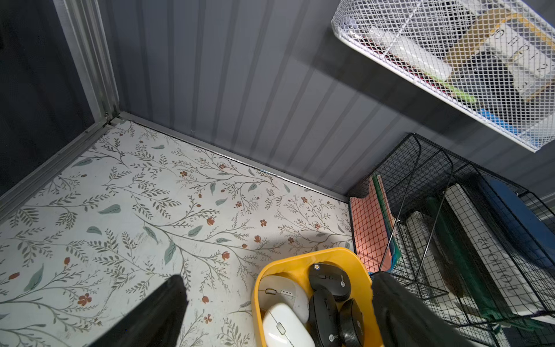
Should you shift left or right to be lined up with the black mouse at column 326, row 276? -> Right.
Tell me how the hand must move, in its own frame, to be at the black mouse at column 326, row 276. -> 4.0 in right; 10.6 in down; 8.0 in forward.
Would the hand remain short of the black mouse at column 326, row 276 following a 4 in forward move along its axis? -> Yep.
